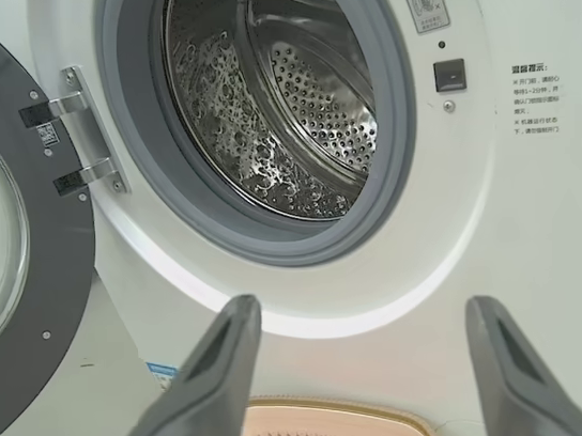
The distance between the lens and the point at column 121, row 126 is 0.573 m.
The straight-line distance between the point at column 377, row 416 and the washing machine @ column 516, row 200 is 0.278 m.
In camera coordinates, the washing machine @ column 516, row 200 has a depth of 0.383 m.
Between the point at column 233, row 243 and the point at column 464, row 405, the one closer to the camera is the point at column 464, row 405.
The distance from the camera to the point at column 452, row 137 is 0.409 m.
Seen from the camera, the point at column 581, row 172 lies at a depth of 0.353 m.
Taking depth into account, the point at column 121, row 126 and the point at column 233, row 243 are 0.161 m apart.
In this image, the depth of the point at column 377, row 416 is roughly 0.529 m.
